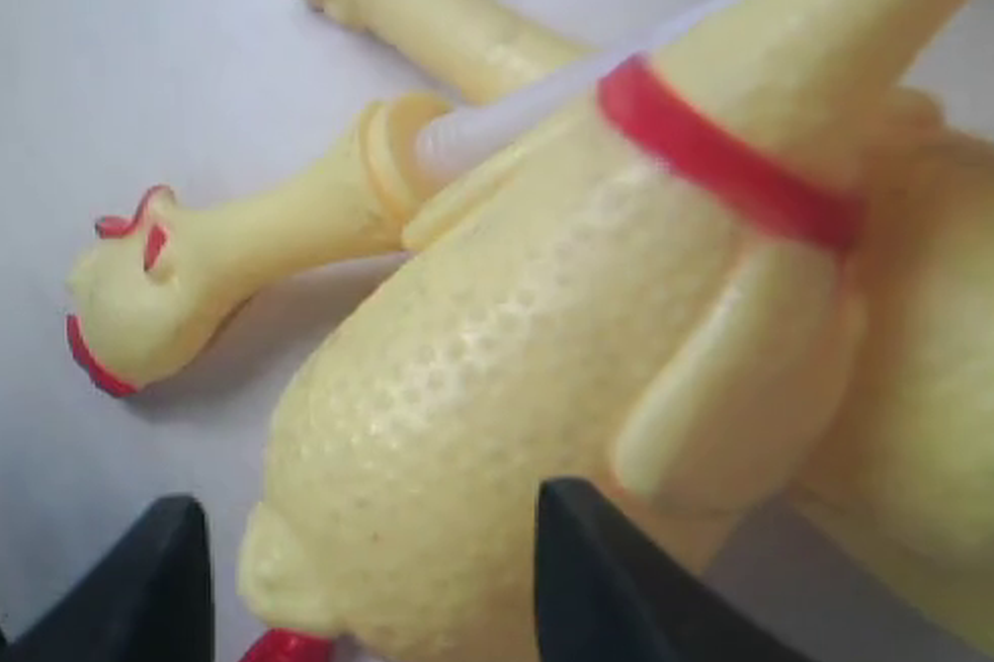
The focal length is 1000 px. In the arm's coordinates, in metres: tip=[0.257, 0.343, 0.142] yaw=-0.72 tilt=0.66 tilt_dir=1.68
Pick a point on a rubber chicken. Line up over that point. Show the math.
Rubber chicken: pixel (632, 300)
Going straight down, the gripper lands at: (515, 524)
Gap right in the image ≈ 0.018 m
Gap up in the image ≈ 0.036 m
Image right, in the arm's axes = (cos(yaw), sin(yaw)) = (cos(-0.72), sin(-0.72)) = (0.752, -0.659)
Image up, in the arm's axes = (-sin(yaw), cos(yaw)) = (0.659, 0.752)
Move = gap right · image right + gap up · image up = 0.018 · (0.752, -0.659) + 0.036 · (0.659, 0.752) = (0.037, 0.015) m
Target = tip + move = (0.257, 0.343) + (0.037, 0.015) = (0.294, 0.358) m
Length of the move = √(0.037² + 0.015²) = 0.040 m
Lined up before moving (within 0.02 m)? 0.040 ≥ 0.02, so no
